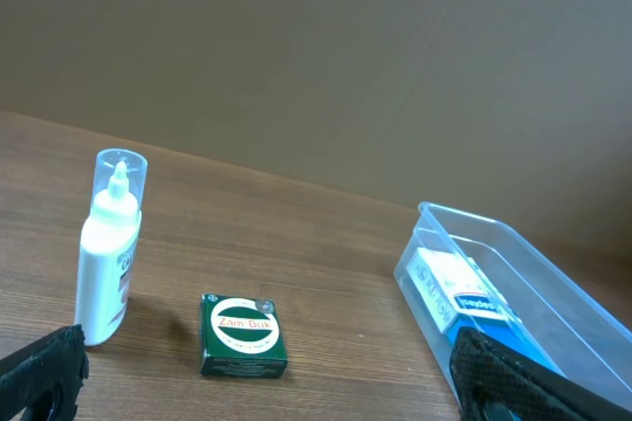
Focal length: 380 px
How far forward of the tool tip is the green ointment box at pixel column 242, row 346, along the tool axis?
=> Approximately 139mm.
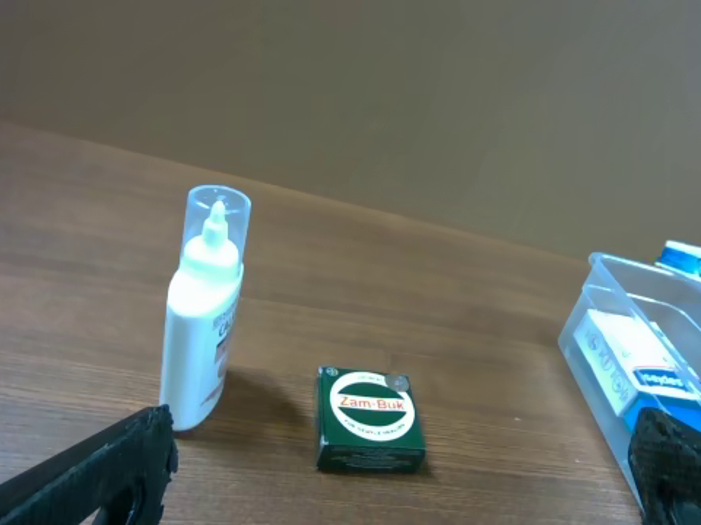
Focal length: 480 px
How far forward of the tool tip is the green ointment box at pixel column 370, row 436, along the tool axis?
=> Approximately 136mm.
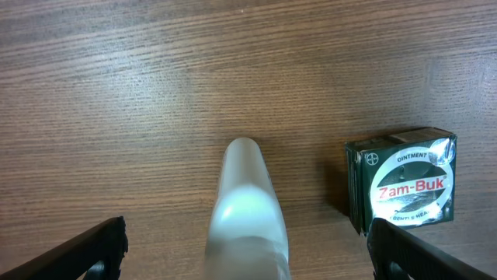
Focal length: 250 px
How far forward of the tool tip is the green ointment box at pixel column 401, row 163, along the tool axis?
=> Approximately 67mm.
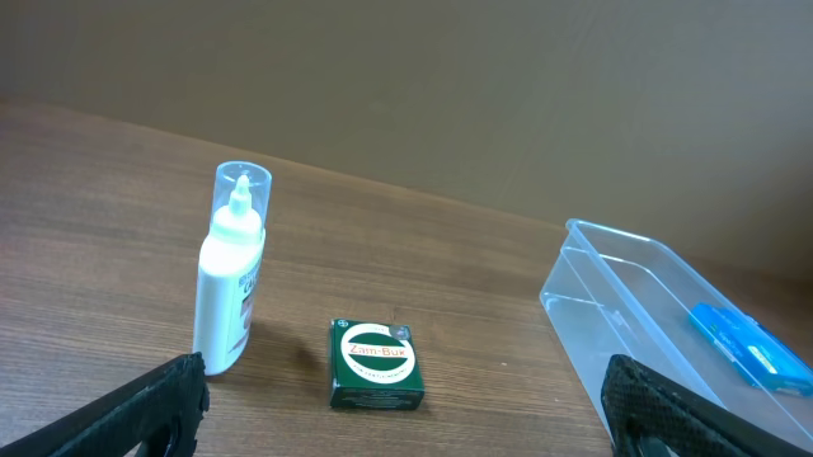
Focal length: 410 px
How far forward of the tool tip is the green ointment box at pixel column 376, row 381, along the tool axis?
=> Approximately 135mm.
